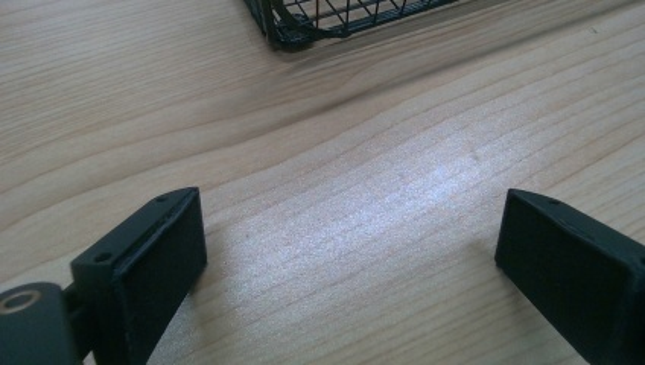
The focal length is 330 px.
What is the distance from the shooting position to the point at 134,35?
0.481 feet

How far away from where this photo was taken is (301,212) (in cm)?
10.8

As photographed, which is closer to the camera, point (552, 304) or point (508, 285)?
point (552, 304)

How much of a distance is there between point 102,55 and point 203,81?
4.9 cm

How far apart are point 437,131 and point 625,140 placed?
0.225 feet

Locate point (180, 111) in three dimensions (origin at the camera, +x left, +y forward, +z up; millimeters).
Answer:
(55, 127, 27)

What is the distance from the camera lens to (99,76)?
0.444 feet

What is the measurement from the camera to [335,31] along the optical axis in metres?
0.137

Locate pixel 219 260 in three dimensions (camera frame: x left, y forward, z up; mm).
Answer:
(31, 101, -24)

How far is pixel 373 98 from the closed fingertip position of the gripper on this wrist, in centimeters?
4.5

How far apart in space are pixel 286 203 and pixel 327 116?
38 mm

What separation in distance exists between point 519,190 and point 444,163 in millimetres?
44

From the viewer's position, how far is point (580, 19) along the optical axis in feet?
0.493

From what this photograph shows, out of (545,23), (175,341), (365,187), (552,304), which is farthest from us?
(545,23)

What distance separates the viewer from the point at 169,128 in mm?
123

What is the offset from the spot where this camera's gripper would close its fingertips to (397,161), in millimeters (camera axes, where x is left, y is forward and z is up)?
(-17, 3, 15)

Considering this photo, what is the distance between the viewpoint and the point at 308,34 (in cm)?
13.4

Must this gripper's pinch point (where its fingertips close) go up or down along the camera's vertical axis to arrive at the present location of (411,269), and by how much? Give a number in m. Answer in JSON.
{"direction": "down", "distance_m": 0.019}

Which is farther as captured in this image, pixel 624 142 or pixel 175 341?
pixel 624 142

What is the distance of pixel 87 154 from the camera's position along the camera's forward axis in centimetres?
11.8

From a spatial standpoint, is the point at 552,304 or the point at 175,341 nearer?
the point at 552,304

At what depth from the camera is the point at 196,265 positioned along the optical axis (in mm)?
90

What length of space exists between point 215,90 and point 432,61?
0.297 feet

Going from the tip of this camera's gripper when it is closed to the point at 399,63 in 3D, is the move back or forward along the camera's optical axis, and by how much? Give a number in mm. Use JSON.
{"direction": "forward", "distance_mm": 24}

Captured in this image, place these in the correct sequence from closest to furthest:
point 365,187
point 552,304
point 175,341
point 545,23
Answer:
1. point 552,304
2. point 175,341
3. point 365,187
4. point 545,23

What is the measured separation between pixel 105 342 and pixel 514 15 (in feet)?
0.624

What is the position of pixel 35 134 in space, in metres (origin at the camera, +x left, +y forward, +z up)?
(0.107, 0.122, 0.018)
